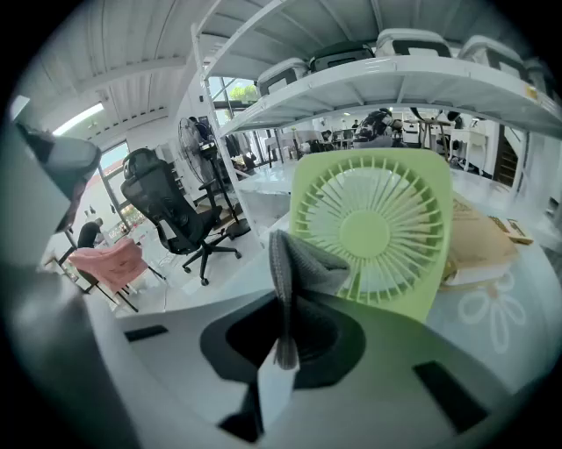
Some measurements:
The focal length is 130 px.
The spot at (230, 217) has a depth from the camera of 195.0cm.
Weighing the spot at (364, 267) against the spot at (271, 214) for camera distance, the nearer is the spot at (364, 267).
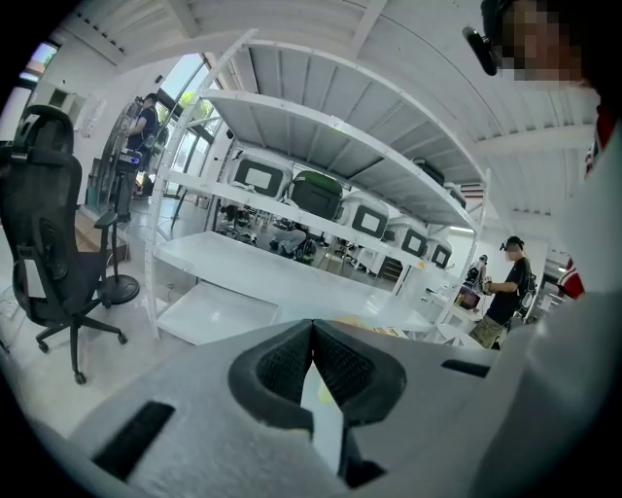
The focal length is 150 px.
The spot at (277, 364) has a depth from the camera of 6.7cm.
Weighing the spot at (220, 228) against the spot at (421, 266) for camera distance, the nearer is the spot at (421, 266).
